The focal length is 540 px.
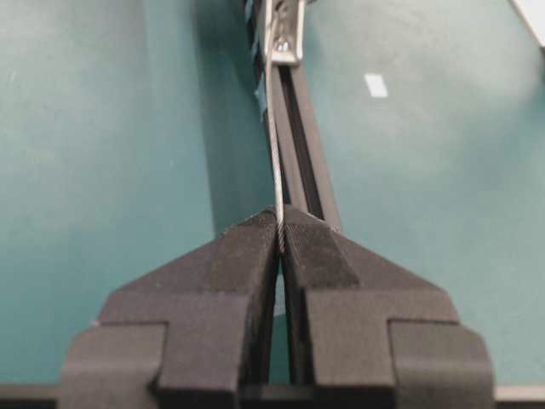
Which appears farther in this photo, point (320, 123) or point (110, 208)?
point (320, 123)

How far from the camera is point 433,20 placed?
0.368 metres

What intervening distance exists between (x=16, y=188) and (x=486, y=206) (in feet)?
0.767

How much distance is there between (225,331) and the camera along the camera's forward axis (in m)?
0.061

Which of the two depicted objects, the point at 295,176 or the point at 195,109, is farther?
the point at 195,109

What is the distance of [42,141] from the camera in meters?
0.259

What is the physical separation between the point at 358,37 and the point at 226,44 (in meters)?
0.087

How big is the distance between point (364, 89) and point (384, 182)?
0.067 metres

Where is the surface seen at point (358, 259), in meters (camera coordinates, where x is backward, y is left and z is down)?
(-0.083, -0.015, 0.009)

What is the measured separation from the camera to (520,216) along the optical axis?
0.287m

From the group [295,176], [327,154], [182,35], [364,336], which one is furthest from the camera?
[182,35]

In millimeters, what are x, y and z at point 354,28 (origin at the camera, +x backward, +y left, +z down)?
(-349, -59, -111)

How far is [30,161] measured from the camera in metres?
0.252

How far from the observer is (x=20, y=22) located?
11.78 inches

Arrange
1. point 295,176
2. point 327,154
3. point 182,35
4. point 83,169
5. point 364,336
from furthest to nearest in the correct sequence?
point 182,35, point 327,154, point 83,169, point 295,176, point 364,336

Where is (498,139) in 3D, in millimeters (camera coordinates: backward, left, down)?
(-316, -137, -36)

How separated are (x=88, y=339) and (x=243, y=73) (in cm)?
26.3

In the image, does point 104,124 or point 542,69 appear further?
point 542,69

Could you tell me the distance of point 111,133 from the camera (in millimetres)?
269

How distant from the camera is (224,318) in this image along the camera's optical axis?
0.206 ft

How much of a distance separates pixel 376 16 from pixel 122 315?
1.108 ft

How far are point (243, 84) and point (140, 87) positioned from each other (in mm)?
56

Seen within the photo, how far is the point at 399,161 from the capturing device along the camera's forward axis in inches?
11.55
